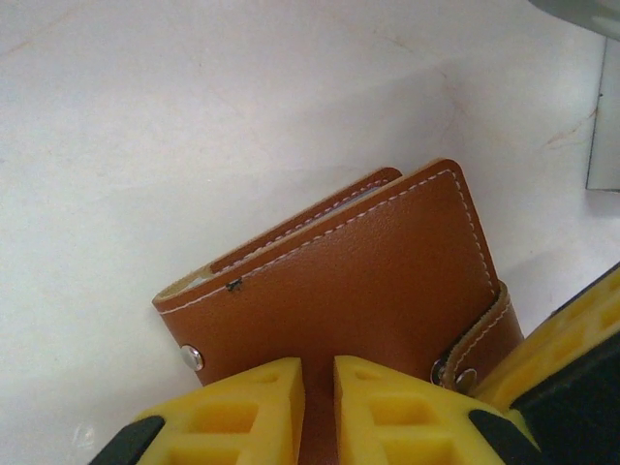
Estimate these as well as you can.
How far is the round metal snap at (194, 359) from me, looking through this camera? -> I'd estimate 0.084 m.
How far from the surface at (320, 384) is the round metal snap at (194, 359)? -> I'd say 0.031 m.
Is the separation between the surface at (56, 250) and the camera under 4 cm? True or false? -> false
